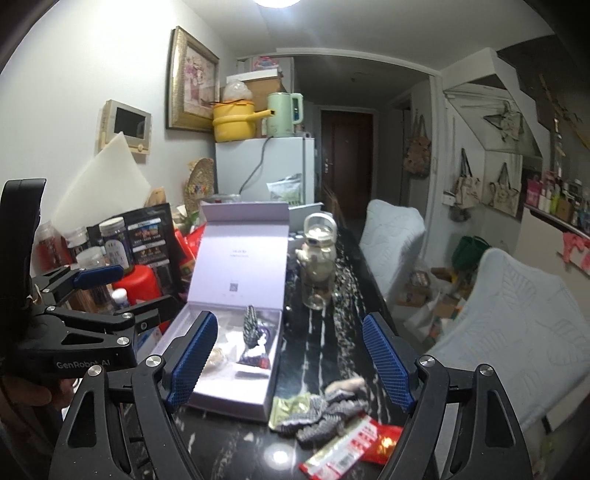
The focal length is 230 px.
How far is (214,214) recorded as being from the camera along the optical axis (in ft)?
1.835

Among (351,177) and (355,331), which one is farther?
(351,177)

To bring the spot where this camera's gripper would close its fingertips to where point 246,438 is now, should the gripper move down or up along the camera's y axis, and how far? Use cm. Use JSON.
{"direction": "down", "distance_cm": 24.2}

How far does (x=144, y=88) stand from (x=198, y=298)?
75.4 centimetres

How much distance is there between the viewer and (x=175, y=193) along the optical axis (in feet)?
2.863

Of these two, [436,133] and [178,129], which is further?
[436,133]

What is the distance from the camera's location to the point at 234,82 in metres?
0.847

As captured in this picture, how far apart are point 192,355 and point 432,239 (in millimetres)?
2200

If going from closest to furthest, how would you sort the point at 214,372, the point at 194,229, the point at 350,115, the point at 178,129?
the point at 214,372 < the point at 194,229 < the point at 178,129 < the point at 350,115

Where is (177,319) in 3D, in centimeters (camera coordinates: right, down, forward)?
(-24.1, 14.4, 42.7)

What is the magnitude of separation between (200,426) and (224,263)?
1.171ft

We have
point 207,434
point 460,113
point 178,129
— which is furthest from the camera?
point 460,113

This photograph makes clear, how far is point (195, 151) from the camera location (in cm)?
100.2

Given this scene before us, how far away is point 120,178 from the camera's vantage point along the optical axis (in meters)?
0.503

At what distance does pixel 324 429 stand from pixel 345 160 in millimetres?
3995

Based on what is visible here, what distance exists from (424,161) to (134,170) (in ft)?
7.318

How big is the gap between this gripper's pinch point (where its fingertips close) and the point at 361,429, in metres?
0.282

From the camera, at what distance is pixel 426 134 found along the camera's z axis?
1692 millimetres

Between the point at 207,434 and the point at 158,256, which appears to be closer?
the point at 207,434

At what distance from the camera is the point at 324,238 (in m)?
0.610

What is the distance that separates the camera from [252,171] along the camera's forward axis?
3.578 feet

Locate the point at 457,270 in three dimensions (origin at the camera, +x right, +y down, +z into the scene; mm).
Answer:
(1592, 182, 1738)

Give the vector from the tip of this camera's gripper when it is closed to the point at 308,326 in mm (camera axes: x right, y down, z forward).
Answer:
(38, 133, 369)

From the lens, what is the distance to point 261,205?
530mm

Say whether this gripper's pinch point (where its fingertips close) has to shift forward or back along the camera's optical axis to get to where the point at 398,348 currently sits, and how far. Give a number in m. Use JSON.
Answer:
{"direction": "back", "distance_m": 0.048}

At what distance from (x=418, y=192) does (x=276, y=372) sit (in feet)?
7.580

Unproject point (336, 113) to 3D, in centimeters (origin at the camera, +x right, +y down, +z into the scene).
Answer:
(79.3, -236.9, 333.8)
